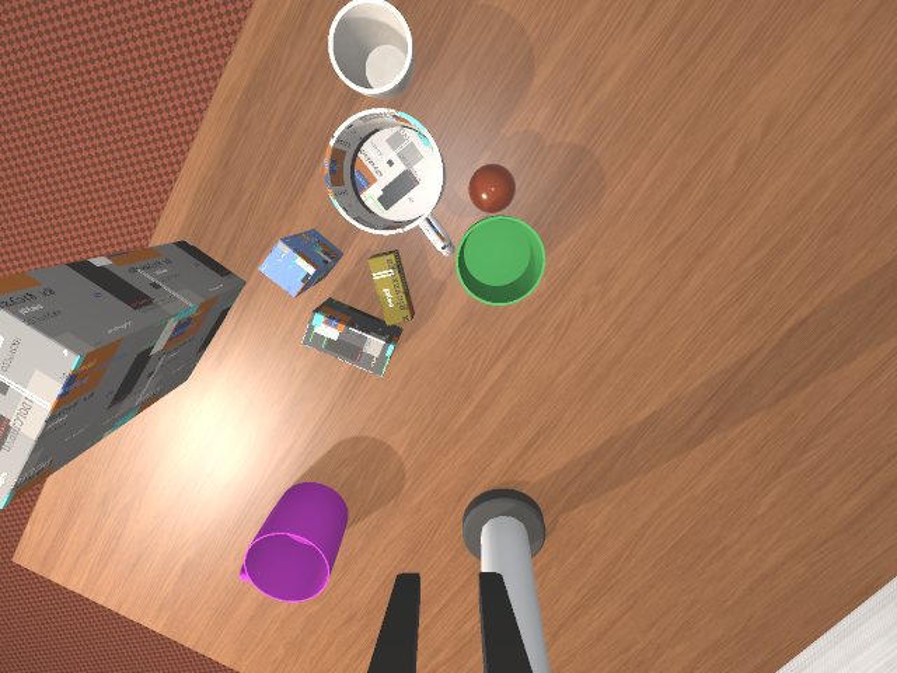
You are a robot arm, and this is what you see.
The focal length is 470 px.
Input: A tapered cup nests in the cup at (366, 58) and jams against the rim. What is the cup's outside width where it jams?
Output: 0.05 m
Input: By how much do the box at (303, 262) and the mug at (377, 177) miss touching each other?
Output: 0.04 m
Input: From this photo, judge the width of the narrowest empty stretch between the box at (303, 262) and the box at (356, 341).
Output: 0.02 m
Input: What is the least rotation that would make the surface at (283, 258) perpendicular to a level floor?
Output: 90 degrees
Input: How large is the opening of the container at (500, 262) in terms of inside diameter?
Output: 0.07 m
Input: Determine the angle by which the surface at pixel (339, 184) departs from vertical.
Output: 1 degree
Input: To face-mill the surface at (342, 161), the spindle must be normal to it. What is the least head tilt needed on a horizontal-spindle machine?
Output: 1 degree
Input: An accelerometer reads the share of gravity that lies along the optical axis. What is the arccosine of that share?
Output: 18 degrees
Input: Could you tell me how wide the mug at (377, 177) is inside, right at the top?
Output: 0.08 m
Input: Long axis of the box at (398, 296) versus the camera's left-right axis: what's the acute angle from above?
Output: 77 degrees
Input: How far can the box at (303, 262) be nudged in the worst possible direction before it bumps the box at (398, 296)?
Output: 0.03 m
